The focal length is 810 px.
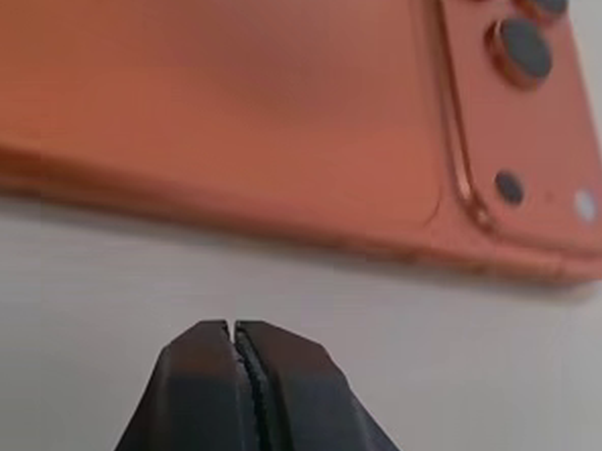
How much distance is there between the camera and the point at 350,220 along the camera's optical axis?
0.138 m

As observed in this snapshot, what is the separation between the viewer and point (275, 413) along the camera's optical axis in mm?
71

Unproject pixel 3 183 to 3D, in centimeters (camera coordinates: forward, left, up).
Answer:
(10.7, 4.1, 0.6)

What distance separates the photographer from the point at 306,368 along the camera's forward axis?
0.078 meters

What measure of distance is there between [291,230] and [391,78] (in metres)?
0.042

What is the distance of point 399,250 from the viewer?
0.145m

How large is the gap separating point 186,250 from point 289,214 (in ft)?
0.061

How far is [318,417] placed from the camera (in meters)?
0.071

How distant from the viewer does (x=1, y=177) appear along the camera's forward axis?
0.106 m

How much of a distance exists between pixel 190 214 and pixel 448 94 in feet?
0.218

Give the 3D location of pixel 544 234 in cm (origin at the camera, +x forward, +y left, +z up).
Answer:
(16.4, -4.6, -0.2)

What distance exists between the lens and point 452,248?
0.150 metres

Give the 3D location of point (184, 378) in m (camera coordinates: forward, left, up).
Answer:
(0.073, 0.011, -0.014)

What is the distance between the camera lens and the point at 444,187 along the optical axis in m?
0.154

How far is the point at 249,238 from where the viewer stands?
5.11 inches

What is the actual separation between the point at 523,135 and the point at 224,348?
0.107m

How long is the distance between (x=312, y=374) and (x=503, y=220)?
9.0cm
